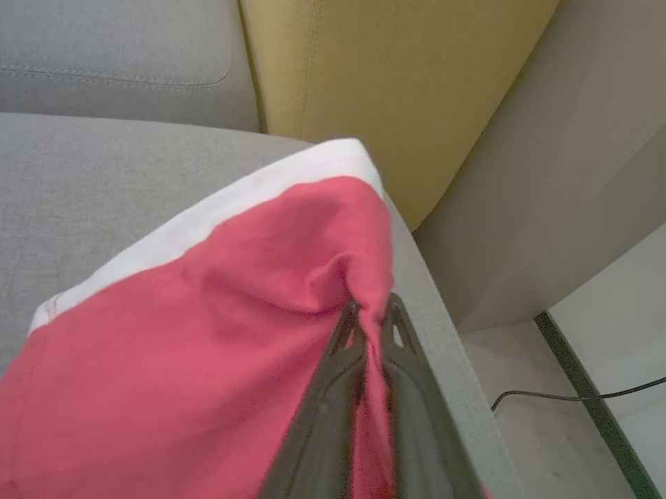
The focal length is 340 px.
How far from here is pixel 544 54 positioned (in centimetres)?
40.8

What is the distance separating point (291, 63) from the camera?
17.12 inches

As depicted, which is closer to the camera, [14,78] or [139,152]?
[139,152]

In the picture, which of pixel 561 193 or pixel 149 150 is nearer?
pixel 149 150

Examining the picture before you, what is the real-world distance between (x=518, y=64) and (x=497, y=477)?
45.9 cm

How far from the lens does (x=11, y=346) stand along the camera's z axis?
0.551ft

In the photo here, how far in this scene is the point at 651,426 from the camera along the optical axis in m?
0.55

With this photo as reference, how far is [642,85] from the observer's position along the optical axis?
0.32 metres

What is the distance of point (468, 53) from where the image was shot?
1.305 feet

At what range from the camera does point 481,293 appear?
564mm

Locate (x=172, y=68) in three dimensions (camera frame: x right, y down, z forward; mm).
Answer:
(-188, -213, 438)

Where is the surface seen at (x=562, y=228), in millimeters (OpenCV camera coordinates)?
(297, -28, 415)

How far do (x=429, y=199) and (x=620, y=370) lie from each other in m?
0.52

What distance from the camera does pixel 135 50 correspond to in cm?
43.0

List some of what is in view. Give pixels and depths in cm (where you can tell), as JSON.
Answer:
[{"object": "yellow back cushion", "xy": [369, 77], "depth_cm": 40.3}, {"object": "garment", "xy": [202, 333]}]

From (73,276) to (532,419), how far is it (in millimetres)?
798

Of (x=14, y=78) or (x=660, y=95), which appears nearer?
(x=660, y=95)

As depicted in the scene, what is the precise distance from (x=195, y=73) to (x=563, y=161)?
0.46 metres
